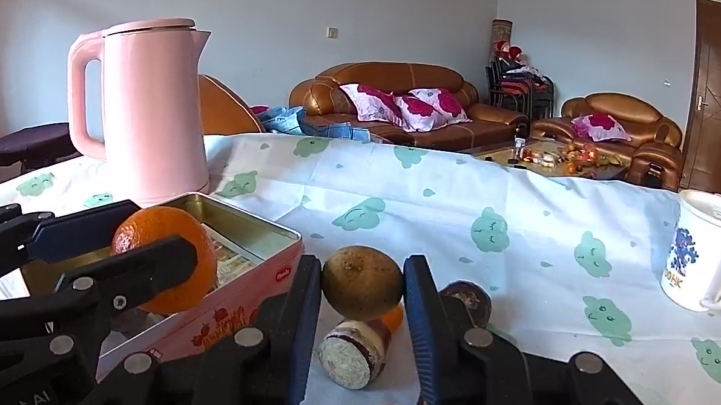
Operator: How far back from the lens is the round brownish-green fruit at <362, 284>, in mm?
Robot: 111
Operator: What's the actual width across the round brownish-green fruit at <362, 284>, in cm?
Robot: 2.6
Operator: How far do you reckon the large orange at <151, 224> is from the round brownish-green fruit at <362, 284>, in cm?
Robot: 9.0
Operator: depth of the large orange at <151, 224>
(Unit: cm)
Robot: 13.3
